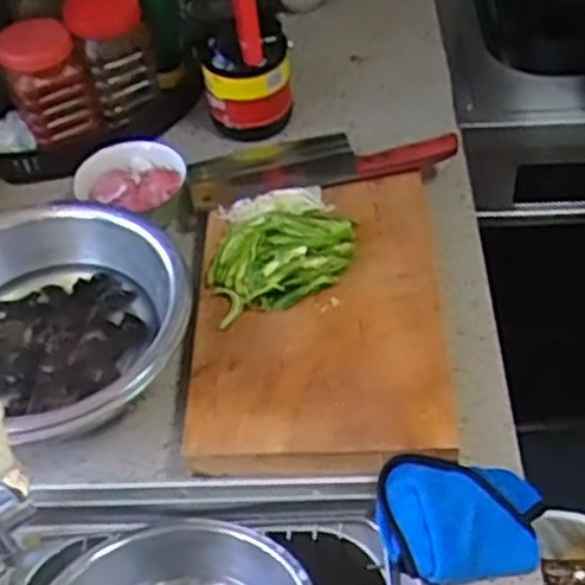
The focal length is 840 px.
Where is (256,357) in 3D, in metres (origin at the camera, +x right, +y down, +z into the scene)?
(-0.034, 0.061, 0.793)

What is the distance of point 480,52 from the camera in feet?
3.81

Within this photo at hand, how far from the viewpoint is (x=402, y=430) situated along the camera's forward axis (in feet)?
2.37

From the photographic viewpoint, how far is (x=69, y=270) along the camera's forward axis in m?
0.89

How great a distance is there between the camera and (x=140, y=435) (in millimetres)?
798

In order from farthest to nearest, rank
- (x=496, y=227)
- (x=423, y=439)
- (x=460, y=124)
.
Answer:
(x=496, y=227) → (x=460, y=124) → (x=423, y=439)

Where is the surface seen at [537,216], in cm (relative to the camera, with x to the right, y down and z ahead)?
(35.0, -10.9, 119.5)

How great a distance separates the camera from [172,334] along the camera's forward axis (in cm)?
82.1

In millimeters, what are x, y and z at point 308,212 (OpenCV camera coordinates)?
(17, -86, 906)

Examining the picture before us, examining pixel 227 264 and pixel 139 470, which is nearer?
pixel 139 470

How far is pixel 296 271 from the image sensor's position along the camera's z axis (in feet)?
2.73

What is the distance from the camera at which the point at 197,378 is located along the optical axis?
789 mm

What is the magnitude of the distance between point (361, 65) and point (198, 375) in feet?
1.81

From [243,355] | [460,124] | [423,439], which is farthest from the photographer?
[460,124]

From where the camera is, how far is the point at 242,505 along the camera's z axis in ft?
2.41

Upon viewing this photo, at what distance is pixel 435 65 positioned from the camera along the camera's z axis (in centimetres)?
114.1

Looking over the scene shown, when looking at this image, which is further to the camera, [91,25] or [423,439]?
[91,25]

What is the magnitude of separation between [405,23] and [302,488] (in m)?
0.71

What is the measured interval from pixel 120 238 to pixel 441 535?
43.5 centimetres

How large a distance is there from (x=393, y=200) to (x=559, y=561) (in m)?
0.41

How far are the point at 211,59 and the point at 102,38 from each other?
0.408 ft

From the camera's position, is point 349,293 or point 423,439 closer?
point 423,439

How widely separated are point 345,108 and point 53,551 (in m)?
0.65
